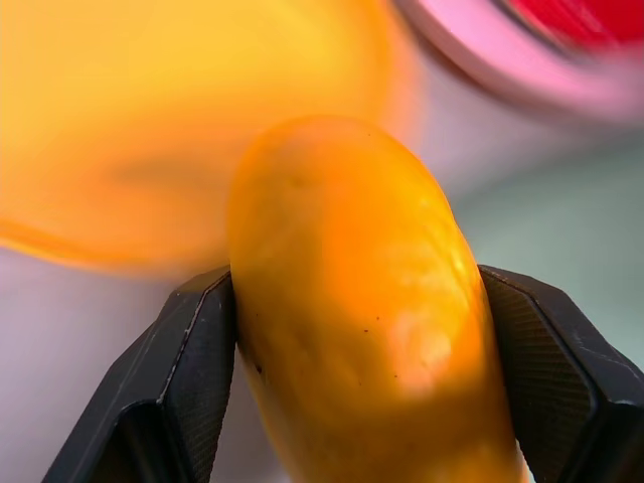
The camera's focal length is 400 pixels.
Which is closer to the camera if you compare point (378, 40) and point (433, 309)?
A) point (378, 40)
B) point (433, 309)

B)

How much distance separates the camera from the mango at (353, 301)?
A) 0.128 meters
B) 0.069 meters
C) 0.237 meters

B)

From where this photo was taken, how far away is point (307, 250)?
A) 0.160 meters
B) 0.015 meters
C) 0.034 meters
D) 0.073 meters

D)

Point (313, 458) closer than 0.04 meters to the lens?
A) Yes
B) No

B)

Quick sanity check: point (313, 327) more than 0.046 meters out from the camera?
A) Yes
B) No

A)

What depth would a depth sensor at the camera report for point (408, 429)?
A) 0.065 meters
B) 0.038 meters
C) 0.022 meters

A)

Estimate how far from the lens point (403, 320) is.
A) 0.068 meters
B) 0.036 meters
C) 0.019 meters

A)

